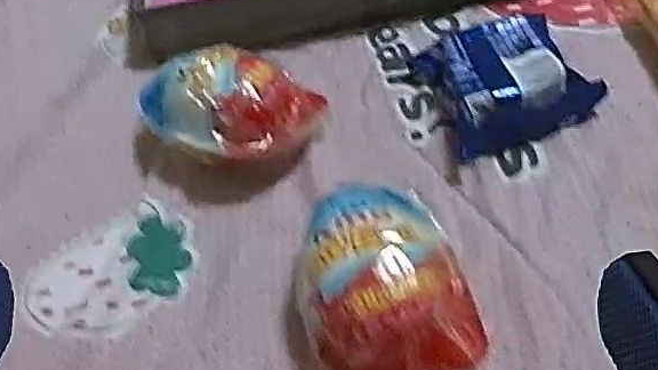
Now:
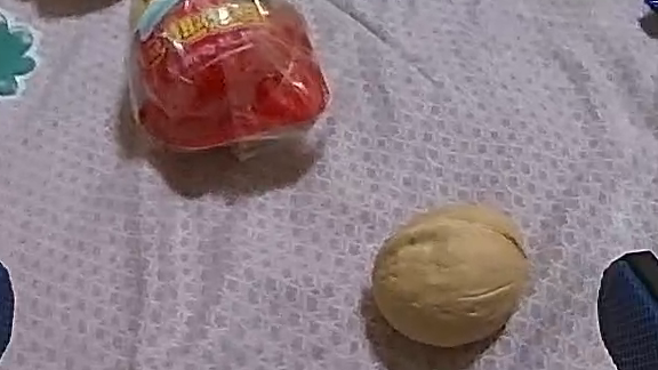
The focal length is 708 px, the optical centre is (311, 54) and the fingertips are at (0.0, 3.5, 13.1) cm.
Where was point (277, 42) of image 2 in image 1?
[445, 305]
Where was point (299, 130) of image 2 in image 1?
out of view
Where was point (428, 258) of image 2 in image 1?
out of view
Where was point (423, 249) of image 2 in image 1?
out of view
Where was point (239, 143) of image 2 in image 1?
out of view
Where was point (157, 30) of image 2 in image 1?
[341, 297]
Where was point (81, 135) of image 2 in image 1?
[255, 350]
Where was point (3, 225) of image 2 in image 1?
out of view
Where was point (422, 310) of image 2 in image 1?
out of view
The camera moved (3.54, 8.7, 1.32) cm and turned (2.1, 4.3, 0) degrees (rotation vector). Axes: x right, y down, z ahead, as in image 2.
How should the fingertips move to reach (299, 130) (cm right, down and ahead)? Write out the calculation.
Same point in image 1: out of view, so can't triangulate
Depth ≈ 18.8 cm
Right of the camera = (x - centre x) · depth / focal length = (299 - 311) · 18.8 / 708 = -0.3 cm
Down from the camera = (y - centre y) · depth / focal length = (130 - 54) · 18.8 / 708 = 2.0 cm
Offset = (right, down, depth) - fingertips = (-0.3, 2.0, 18.8) - (0.0, 3.5, 13.1) = (-0.3, -1.5, 5.7) cm
Between the fingers? no
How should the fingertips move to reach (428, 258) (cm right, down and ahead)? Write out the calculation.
Same point in image 1: out of view, so can't triangulate
Depth ≈ 14.2 cm
Right of the camera ≈ 2.4 cm
Down from the camera ≈ 4.3 cm
Offset = (right, down, depth) - fingertips = (2.4, 4.3, 14.2) - (0.0, 3.5, 13.1) = (2.4, 0.8, 1.1) cm
Between the fingers? maybe
